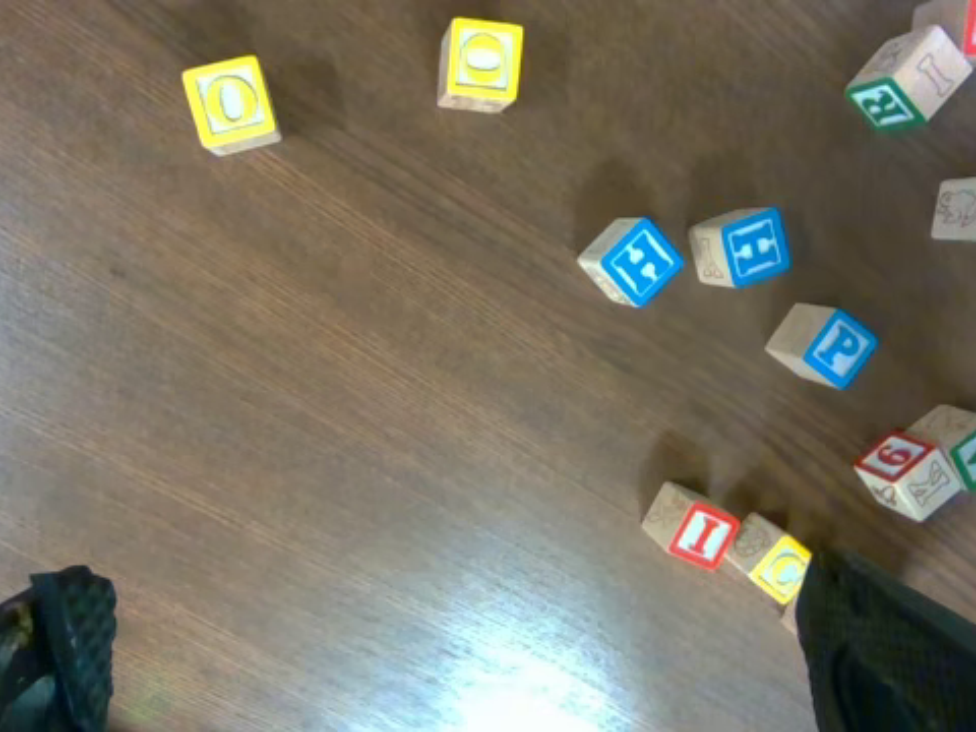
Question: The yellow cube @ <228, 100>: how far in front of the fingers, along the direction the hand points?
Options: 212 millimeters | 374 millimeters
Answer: 212 millimeters

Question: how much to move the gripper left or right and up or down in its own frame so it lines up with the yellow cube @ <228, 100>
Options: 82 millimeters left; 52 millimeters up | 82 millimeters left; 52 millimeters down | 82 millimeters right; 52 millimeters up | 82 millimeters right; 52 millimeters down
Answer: 82 millimeters left; 52 millimeters up

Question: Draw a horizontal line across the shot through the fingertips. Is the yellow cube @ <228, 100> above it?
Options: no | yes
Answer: yes

